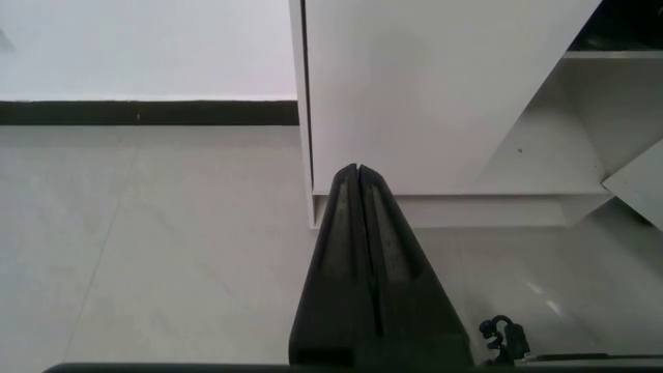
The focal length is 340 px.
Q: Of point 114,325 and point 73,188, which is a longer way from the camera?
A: point 73,188
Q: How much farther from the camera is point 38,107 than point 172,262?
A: 9.1 cm
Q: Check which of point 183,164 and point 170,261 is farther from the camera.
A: point 183,164
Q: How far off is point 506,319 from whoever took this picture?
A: 50.2 cm
